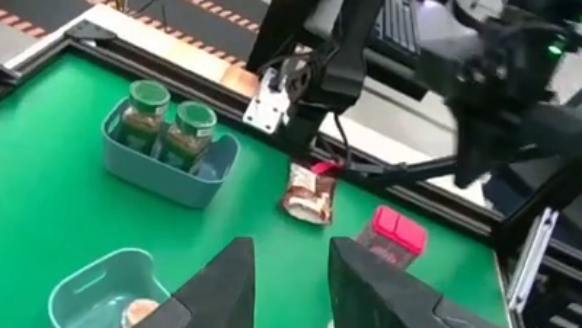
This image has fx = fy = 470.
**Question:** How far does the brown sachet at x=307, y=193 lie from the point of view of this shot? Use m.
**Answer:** I'd estimate 0.650 metres.

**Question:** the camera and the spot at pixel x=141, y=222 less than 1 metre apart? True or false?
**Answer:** true

